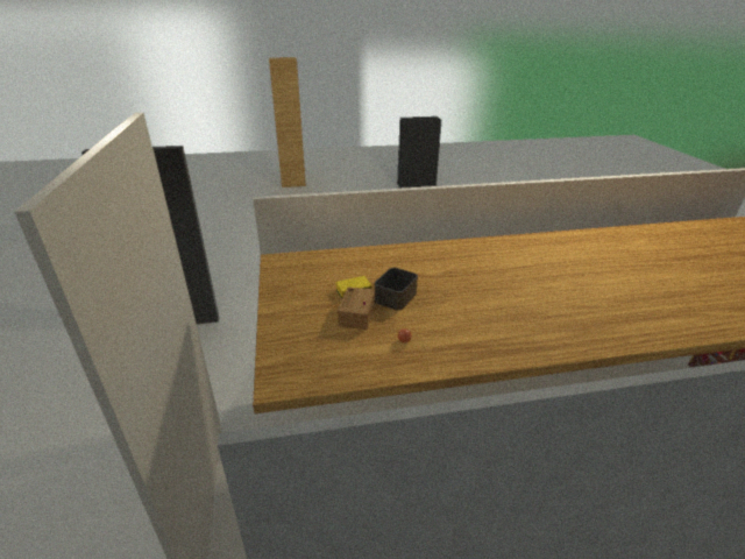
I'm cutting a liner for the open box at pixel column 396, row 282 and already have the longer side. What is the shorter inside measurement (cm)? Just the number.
8.2
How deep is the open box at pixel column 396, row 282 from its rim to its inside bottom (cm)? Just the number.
5.5
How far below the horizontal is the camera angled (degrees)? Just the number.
32
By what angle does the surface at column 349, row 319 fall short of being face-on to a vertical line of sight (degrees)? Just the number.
90
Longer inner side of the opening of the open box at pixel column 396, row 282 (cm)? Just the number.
10.6
